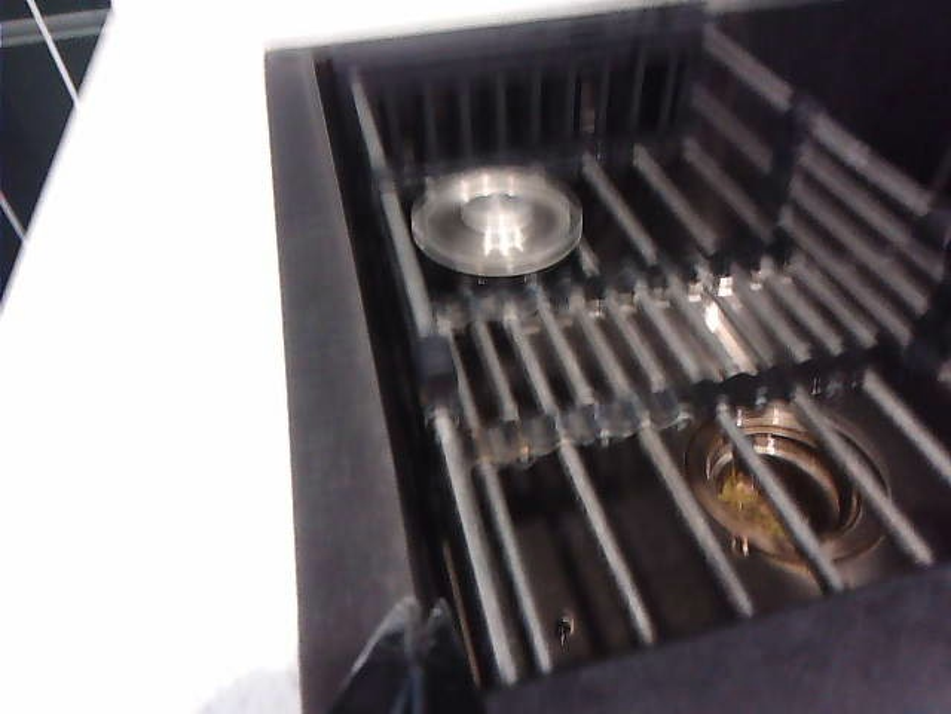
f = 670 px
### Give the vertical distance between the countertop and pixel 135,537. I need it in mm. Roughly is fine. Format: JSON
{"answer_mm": 0}

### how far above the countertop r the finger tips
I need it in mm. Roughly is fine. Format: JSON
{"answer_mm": 40}

